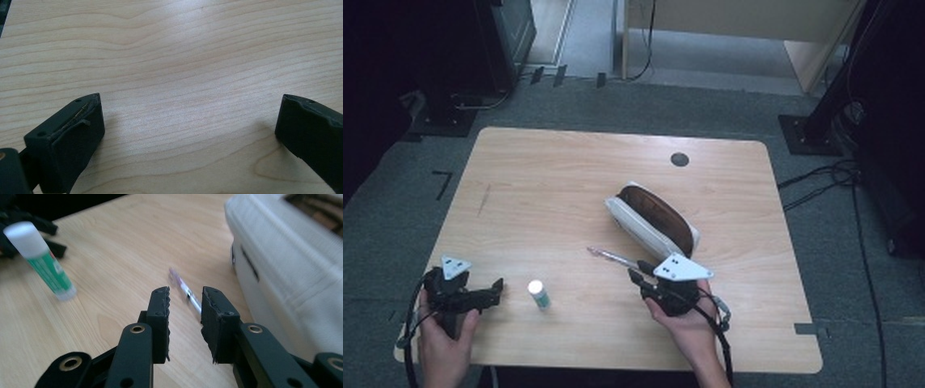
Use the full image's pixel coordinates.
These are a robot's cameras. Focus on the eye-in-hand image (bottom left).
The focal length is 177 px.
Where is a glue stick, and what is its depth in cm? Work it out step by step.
Pixel: (43, 258)
Edges: (32, 267), (51, 252)
Span in the image = sqrt((51 - 32)^2 + (267 - 252)^2) = 24 px
True span: about 2.5 cm
Distance from the camera = focal length * true span / span in the image = 177 * 2.5 / 24 = 18.4 cm
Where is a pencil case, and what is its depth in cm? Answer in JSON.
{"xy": [283, 267], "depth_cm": 10.4}
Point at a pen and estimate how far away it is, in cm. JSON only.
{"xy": [181, 283], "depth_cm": 23.1}
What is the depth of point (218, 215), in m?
0.38
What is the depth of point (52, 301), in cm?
23.2
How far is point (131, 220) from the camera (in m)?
0.39
